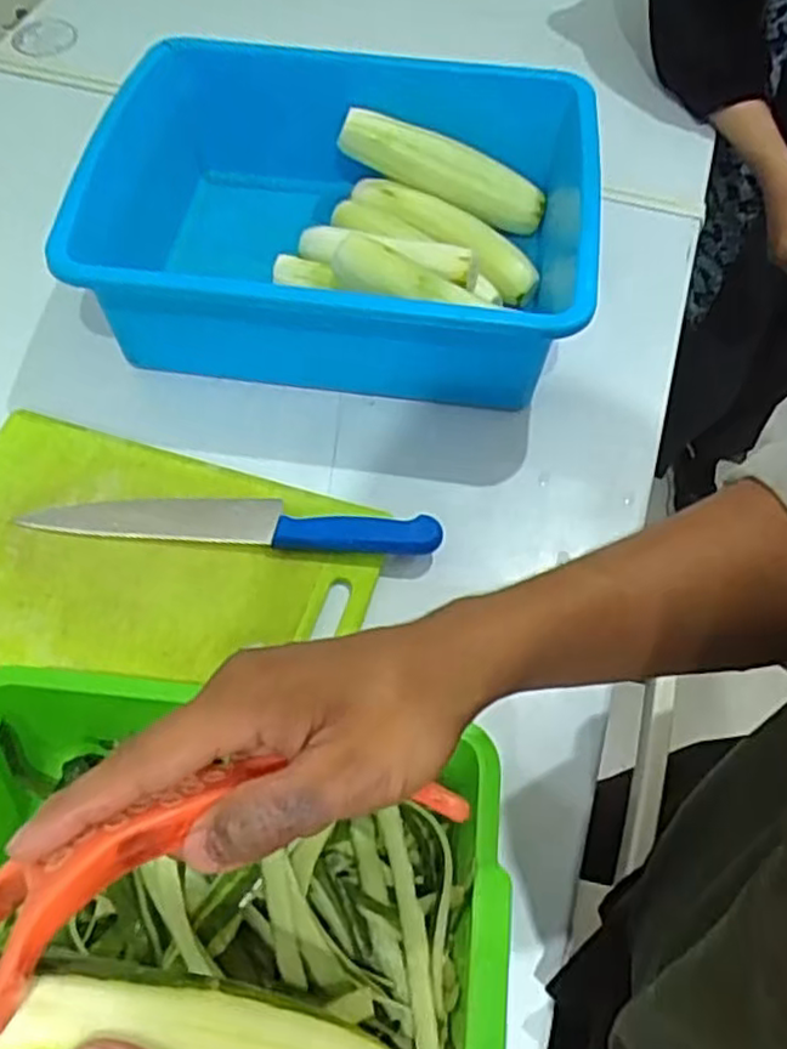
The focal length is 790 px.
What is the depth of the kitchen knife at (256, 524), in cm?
59.2
